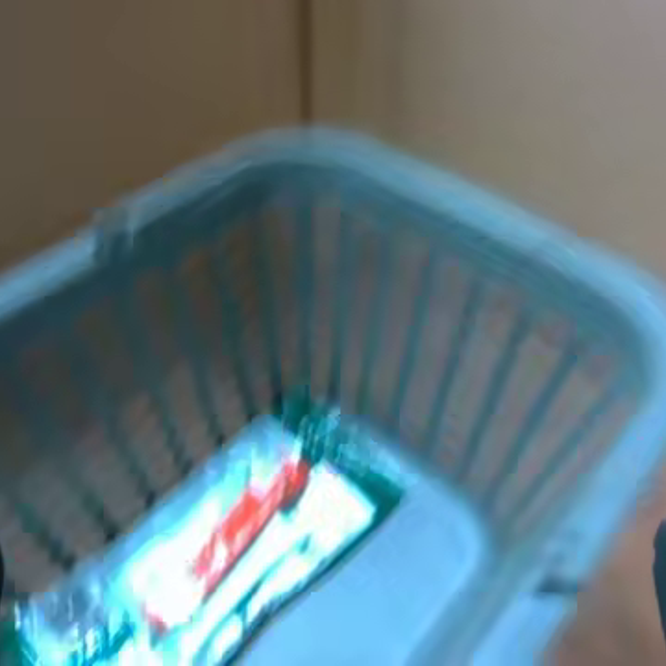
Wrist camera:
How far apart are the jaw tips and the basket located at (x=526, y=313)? Something like 284 mm.
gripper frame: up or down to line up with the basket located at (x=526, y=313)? It's down.
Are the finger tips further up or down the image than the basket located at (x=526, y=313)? In the image, the finger tips appear further down.
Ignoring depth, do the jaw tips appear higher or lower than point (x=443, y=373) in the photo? The jaw tips are lower in the photo.
